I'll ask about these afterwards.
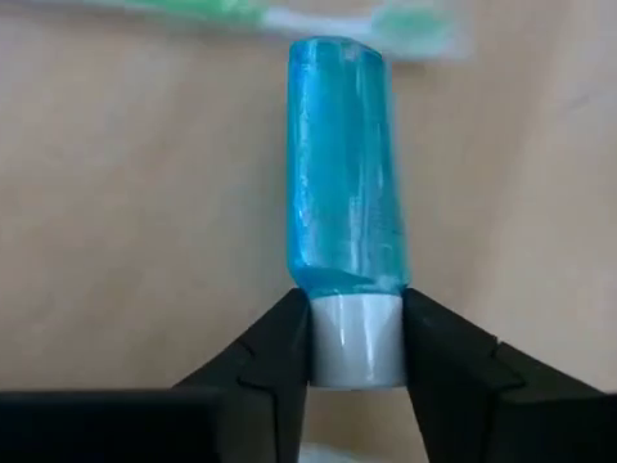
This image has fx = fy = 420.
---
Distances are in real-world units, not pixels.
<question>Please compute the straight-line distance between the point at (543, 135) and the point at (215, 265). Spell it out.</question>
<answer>fifteen centimetres</answer>
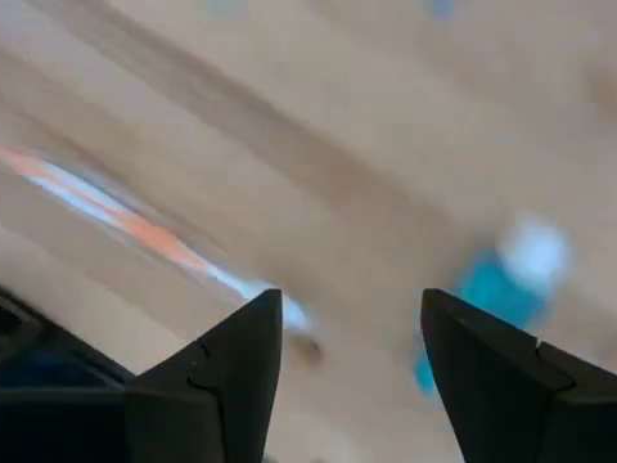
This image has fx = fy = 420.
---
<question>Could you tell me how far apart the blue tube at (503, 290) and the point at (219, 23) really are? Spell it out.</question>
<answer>eighteen centimetres</answer>
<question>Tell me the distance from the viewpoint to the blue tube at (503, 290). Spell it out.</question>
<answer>nineteen centimetres</answer>
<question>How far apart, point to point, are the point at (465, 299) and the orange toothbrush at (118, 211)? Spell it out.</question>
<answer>eighteen centimetres</answer>
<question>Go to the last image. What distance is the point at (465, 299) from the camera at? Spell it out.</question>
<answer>twenty centimetres</answer>
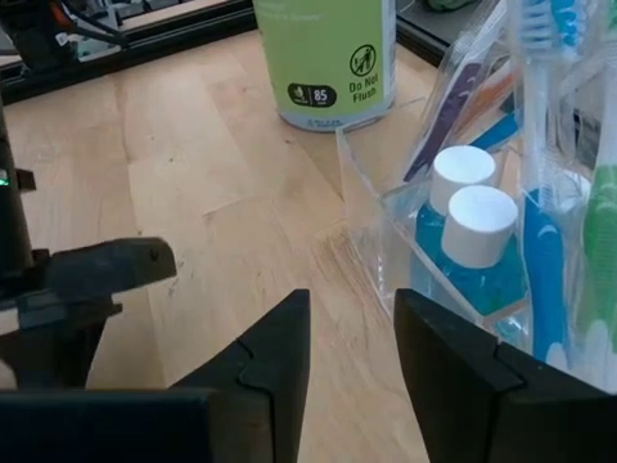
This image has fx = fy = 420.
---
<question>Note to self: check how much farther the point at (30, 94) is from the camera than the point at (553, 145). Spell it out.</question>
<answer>thirty-six centimetres</answer>
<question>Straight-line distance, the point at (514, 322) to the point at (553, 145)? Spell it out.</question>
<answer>six centimetres</answer>
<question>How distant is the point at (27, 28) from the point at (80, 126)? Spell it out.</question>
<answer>thirteen centimetres</answer>
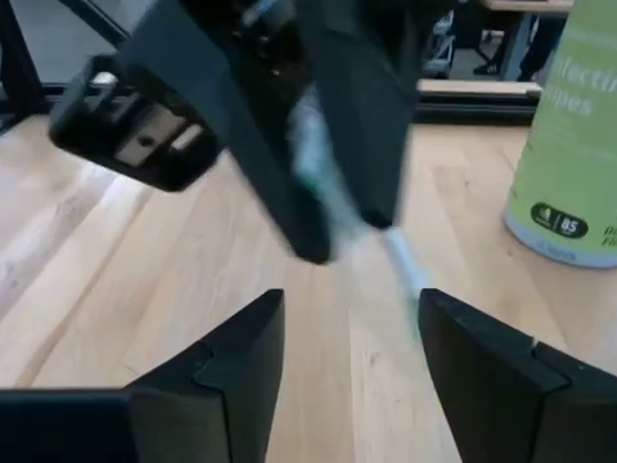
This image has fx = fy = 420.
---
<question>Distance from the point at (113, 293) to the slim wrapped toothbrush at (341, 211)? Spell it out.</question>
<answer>twenty-six centimetres</answer>
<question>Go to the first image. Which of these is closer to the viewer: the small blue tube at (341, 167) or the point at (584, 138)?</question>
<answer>the small blue tube at (341, 167)</answer>
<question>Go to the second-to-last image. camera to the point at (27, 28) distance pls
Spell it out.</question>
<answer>forty-four centimetres</answer>
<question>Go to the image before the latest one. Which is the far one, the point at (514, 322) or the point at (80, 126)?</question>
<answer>the point at (80, 126)</answer>
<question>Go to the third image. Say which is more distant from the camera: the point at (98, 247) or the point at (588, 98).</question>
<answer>the point at (98, 247)</answer>
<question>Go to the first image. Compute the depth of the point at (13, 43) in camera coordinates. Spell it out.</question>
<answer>thirteen centimetres</answer>
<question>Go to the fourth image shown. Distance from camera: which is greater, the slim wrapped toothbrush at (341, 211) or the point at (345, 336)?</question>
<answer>the point at (345, 336)</answer>
